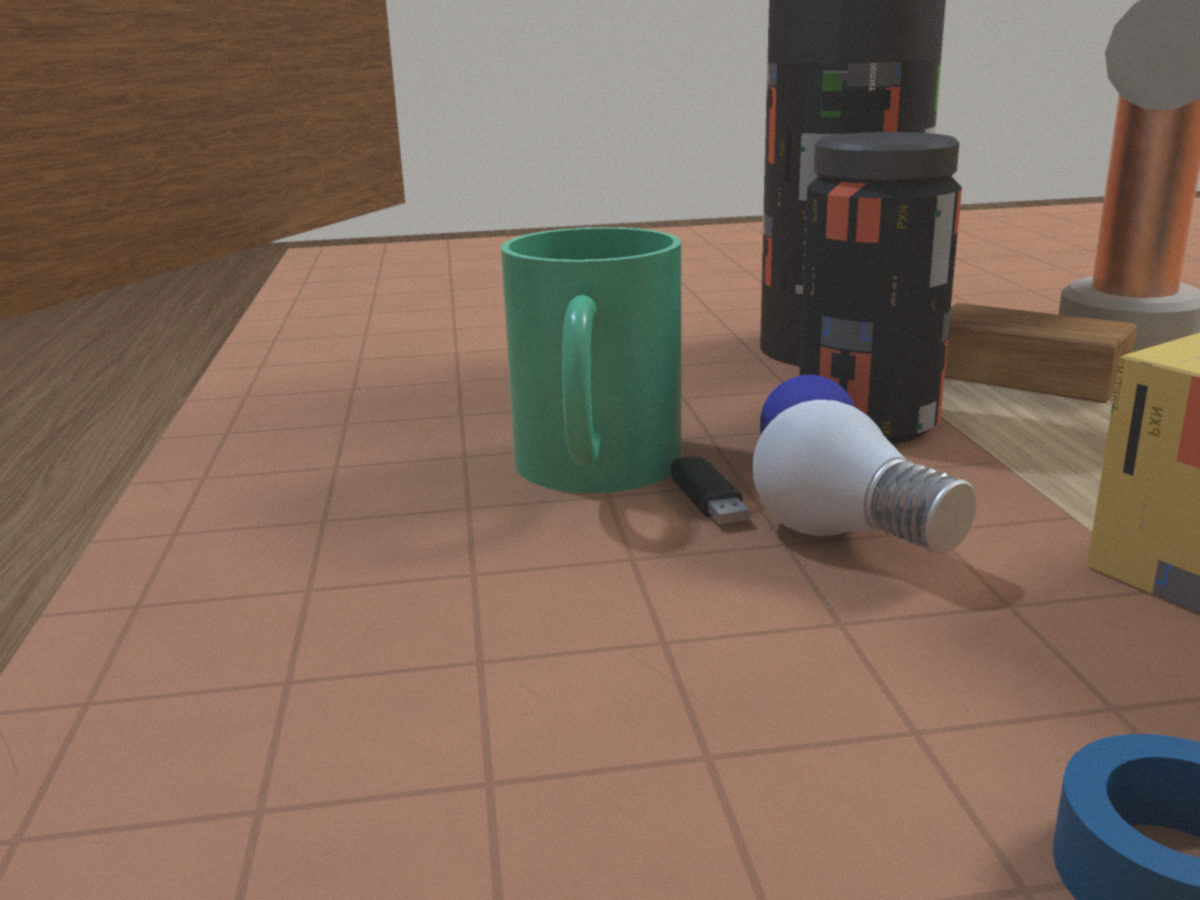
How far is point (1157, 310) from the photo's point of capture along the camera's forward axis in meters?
0.542

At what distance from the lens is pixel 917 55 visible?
1.696 feet

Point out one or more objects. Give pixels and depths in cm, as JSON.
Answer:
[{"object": "jar", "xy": [882, 273], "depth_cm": 43.5}, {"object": "bulb", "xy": [855, 480], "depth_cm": 35.4}]

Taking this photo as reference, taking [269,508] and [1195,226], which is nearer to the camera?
[269,508]

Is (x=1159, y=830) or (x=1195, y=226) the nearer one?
(x=1159, y=830)

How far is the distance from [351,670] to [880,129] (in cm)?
37.2

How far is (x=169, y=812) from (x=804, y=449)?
221 millimetres

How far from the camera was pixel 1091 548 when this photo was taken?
35.5 cm

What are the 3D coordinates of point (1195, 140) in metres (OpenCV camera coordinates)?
(0.295, -0.154, 0.528)

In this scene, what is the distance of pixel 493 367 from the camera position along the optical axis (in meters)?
0.595

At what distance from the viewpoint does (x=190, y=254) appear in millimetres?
4200

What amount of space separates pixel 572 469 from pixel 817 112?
0.234m

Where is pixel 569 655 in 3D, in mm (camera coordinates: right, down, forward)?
(-9, 61, 318)

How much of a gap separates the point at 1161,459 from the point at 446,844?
0.240 m

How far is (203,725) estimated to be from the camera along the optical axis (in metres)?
0.291

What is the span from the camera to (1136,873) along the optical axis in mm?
209

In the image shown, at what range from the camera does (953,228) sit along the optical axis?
0.440 metres

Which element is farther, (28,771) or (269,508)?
(269,508)
